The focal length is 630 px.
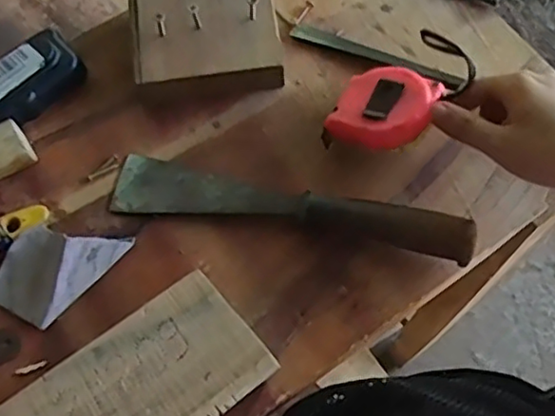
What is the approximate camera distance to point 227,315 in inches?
15.56

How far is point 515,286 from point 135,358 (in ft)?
3.711

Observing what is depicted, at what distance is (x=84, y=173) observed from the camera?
1.514 feet

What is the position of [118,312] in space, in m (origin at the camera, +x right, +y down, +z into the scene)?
(-0.106, 0.070, 0.420)

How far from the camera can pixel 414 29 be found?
50.6 cm

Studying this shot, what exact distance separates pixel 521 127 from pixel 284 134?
171mm

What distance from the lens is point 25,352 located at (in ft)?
1.344

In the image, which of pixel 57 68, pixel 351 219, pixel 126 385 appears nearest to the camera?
pixel 126 385

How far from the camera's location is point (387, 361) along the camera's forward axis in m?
1.226

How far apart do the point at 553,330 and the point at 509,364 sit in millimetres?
125

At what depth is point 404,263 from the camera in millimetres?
426

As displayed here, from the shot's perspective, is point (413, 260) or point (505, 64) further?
point (505, 64)

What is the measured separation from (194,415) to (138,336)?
59mm

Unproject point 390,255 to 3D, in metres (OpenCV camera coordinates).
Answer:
(0.077, 0.033, 0.429)

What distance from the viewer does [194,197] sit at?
0.444 metres

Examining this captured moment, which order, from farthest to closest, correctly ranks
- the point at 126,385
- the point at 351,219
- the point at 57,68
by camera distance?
the point at 57,68
the point at 351,219
the point at 126,385

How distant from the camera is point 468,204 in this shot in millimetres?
447

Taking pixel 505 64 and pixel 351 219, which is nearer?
pixel 351 219

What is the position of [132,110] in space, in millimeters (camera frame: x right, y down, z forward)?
(-111, -75, 483)

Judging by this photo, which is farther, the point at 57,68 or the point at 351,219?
the point at 57,68

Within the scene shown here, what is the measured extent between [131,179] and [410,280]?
0.208 m

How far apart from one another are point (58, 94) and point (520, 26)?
1405 mm

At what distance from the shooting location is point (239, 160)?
1.527ft
